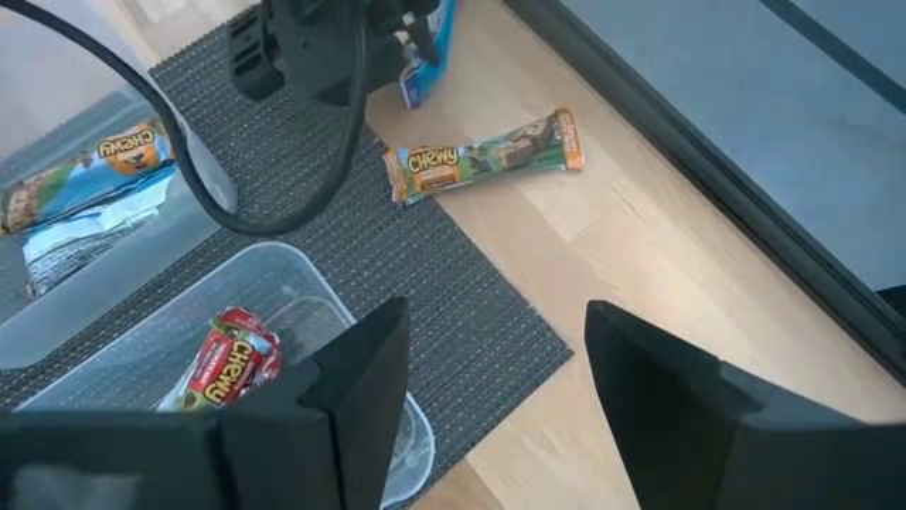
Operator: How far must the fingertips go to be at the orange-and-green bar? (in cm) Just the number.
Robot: 21.7
